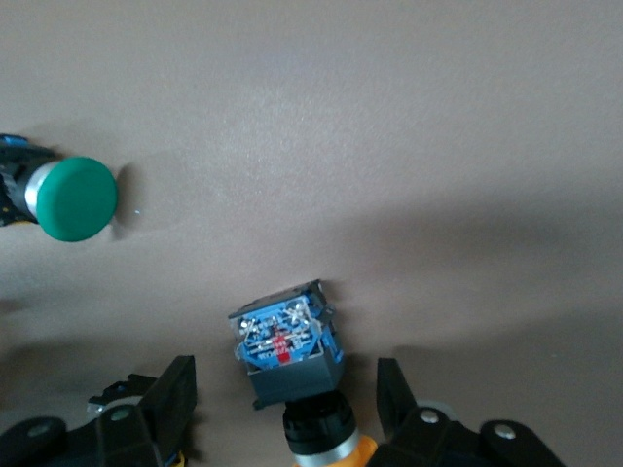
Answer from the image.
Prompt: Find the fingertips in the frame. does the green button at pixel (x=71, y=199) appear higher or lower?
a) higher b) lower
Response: a

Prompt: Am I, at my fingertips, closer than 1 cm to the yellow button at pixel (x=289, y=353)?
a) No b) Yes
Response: a

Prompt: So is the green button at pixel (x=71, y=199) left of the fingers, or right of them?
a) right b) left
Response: b

